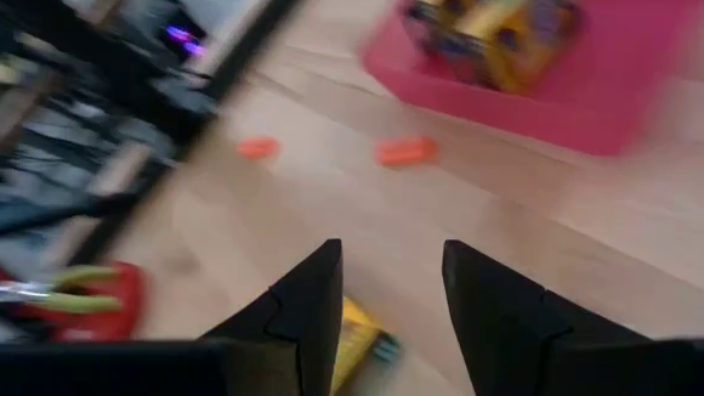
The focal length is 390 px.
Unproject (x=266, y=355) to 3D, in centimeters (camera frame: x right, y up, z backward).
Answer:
(-1.0, -1.9, -4.7)

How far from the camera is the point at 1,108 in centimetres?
148.1

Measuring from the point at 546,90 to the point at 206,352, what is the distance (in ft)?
1.215

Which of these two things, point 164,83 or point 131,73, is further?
point 164,83

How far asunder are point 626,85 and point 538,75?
0.233 feet

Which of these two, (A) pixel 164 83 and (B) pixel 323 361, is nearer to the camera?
(B) pixel 323 361

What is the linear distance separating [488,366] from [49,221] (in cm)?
66.2

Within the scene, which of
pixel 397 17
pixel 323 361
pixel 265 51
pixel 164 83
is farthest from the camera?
pixel 265 51

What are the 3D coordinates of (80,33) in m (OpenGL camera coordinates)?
(-0.333, 0.202, -0.485)

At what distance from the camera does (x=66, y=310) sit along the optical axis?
465 mm

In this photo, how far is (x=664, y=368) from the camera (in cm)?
3.9

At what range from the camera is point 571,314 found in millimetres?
65

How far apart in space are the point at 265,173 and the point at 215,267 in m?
0.128

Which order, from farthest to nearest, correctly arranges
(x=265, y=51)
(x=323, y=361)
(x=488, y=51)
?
1. (x=265, y=51)
2. (x=488, y=51)
3. (x=323, y=361)

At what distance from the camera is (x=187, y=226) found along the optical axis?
0.539m

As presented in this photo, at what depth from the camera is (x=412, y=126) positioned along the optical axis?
404mm

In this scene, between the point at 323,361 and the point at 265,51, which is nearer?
the point at 323,361

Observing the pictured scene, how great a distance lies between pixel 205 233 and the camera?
0.510 meters

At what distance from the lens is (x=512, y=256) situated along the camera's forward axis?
11.56 inches

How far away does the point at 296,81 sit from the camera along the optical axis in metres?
0.555

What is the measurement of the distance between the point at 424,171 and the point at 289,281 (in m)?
0.305

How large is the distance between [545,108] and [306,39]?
1.371 ft

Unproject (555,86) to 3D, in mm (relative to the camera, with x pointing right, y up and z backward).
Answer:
(176, 96, -335)
